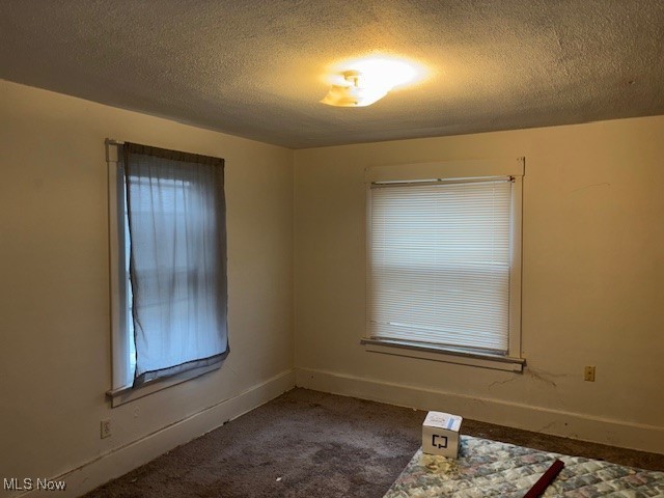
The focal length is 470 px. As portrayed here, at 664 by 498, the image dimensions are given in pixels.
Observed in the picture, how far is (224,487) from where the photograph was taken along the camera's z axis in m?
2.66

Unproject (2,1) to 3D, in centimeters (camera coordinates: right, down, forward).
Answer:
(-100, -75, 142)

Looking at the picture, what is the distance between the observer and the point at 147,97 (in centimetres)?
250

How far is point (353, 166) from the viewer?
3979 millimetres

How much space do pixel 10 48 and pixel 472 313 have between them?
3.17 meters

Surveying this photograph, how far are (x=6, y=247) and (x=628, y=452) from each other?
3822 millimetres

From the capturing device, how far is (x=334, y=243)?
13.5ft

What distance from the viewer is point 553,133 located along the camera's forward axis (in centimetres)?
325

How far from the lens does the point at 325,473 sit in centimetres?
281

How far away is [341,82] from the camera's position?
220 centimetres

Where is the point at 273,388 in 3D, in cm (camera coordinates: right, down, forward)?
(-51, 121, 404)

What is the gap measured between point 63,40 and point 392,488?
2.17 m

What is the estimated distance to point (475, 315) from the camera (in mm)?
3553

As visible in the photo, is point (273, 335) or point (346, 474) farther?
point (273, 335)

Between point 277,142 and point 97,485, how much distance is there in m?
2.69

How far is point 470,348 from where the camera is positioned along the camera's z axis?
3588mm

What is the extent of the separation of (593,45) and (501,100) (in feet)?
2.67

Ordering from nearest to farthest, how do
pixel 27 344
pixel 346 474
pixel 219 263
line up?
pixel 27 344 < pixel 346 474 < pixel 219 263

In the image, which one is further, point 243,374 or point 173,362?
point 243,374

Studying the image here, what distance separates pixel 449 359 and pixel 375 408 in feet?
2.40

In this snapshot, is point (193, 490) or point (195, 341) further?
point (195, 341)

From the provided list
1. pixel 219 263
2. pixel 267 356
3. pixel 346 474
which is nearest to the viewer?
pixel 346 474

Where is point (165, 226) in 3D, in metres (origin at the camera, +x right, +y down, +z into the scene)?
(-1.04, -0.14, 2.93)
